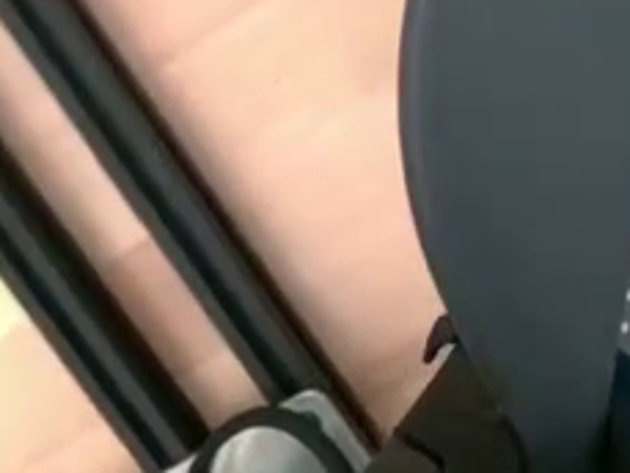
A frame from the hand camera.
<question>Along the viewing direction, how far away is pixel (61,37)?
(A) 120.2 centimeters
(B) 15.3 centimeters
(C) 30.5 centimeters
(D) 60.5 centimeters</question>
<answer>(C)</answer>
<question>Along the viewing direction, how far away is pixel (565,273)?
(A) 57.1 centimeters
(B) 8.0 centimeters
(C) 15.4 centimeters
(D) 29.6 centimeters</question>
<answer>(B)</answer>
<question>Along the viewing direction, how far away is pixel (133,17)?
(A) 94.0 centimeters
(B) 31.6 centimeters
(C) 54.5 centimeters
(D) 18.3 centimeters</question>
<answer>(B)</answer>
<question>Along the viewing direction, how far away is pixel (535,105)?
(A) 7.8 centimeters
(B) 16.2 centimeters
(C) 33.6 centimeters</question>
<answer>(A)</answer>
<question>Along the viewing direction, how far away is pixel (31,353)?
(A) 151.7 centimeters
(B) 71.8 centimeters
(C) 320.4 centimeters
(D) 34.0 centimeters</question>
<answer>(D)</answer>
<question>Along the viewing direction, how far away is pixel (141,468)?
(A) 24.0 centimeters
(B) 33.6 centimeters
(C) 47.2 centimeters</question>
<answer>(B)</answer>
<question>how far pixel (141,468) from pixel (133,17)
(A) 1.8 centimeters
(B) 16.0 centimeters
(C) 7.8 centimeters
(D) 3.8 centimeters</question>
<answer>(B)</answer>
